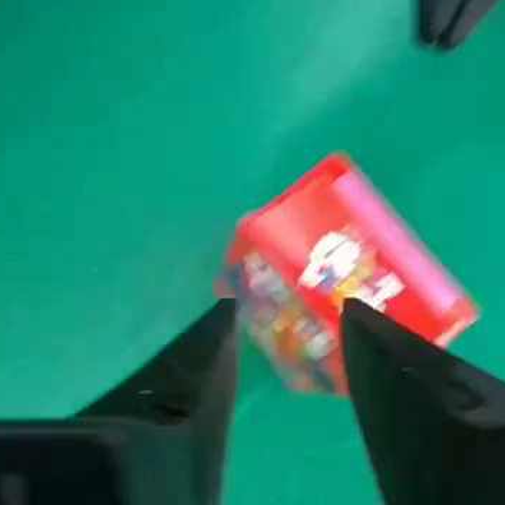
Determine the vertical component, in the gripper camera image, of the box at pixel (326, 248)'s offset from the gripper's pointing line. up: 0.004 m
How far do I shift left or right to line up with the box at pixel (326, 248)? right: 0.011 m
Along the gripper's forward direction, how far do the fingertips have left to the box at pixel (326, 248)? 0.038 m
